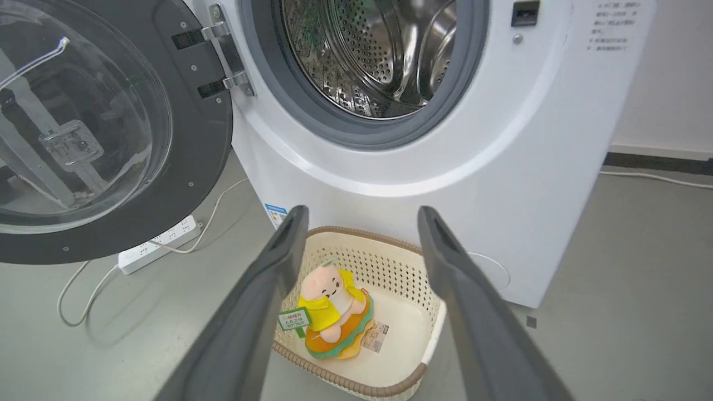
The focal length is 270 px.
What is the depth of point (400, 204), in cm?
45.4
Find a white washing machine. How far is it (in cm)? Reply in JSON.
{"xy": [152, 67], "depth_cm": 36.8}
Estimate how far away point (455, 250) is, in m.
0.09
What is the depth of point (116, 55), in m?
0.34
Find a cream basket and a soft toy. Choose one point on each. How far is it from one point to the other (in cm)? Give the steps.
Cream basket: at (380, 376), depth: about 45.6 cm
Soft toy: at (337, 304), depth: about 45.1 cm
Difference in the image plane: about 14.5 cm
Depth difference = 45.6 - 45.1 = 0.5 cm
Distance = sqrt(difference in the image plane^2 + depth difference^2) = sqrt(14.5^2 + 0.5^2) = 14.5 cm
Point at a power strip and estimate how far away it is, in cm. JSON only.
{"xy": [137, 257], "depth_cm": 79.5}
